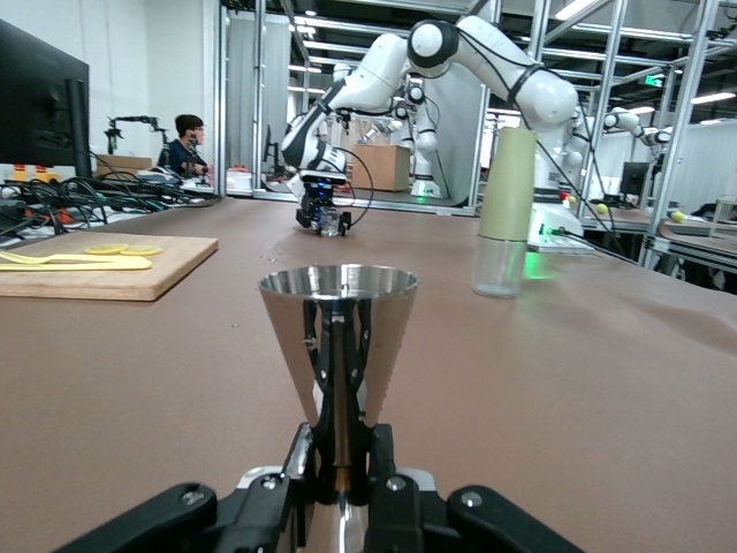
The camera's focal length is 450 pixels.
> Find the depth of the shiny silver cone-shaped cup at (x=336, y=346).
The depth at the shiny silver cone-shaped cup at (x=336, y=346) is 11.0cm.
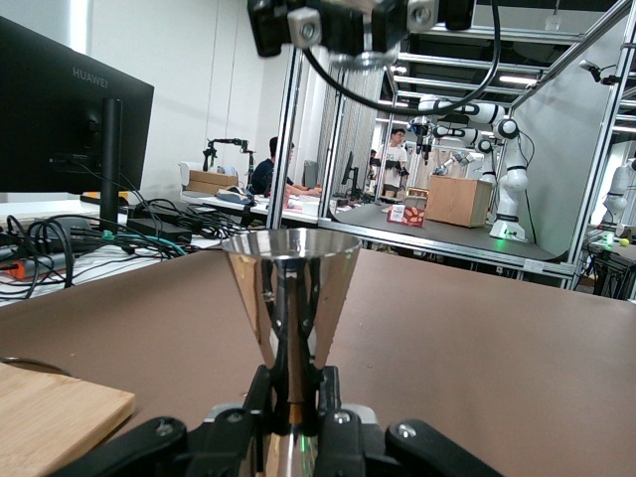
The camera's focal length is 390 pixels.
> Find the depth of the point at (x=31, y=228).
The depth at the point at (x=31, y=228) is 65.0cm.
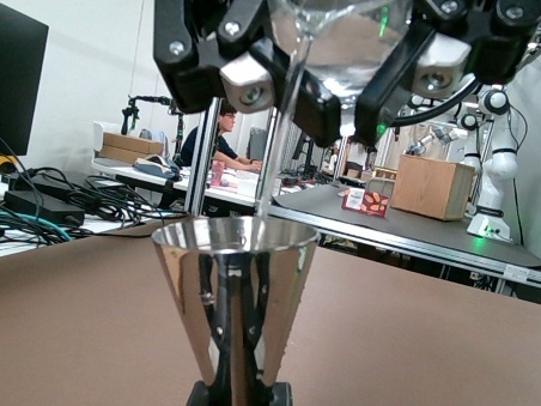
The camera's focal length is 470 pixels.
> Find the depth of the steel jigger at (x=233, y=289).
The depth at the steel jigger at (x=233, y=289) is 10.7cm.
